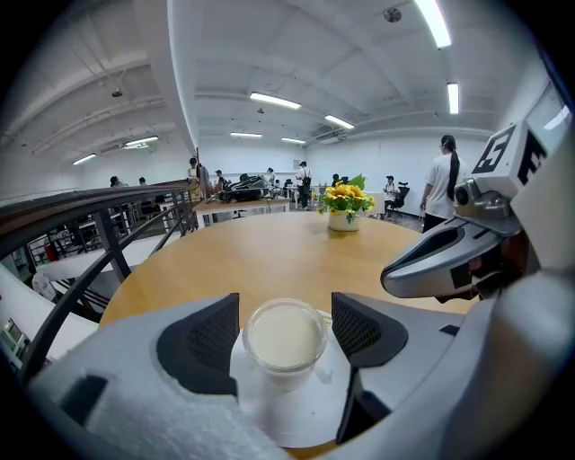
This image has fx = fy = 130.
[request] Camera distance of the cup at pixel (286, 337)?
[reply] 0.13 m
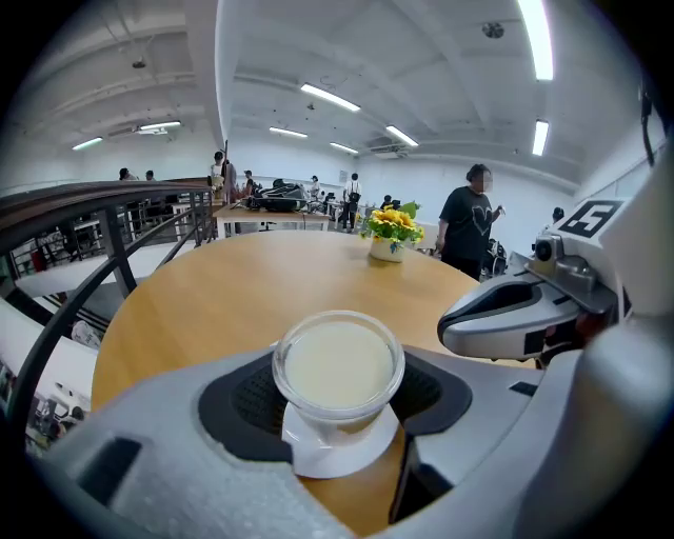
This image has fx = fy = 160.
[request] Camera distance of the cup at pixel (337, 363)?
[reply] 0.07 m
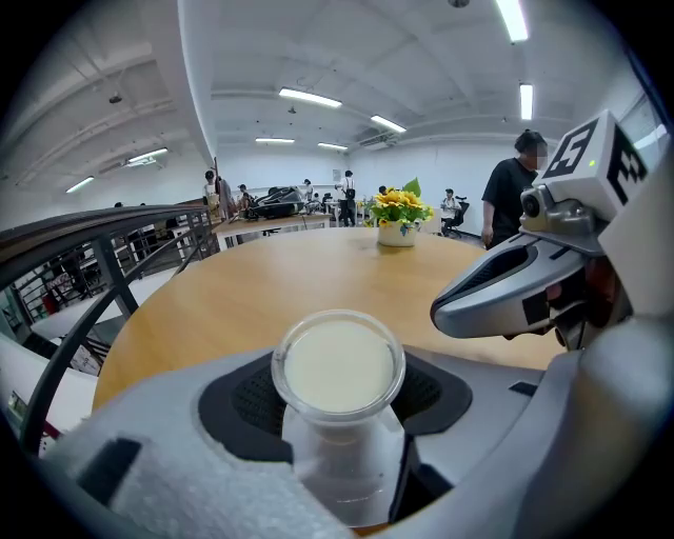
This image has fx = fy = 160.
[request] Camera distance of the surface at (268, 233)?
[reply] 3.00 m
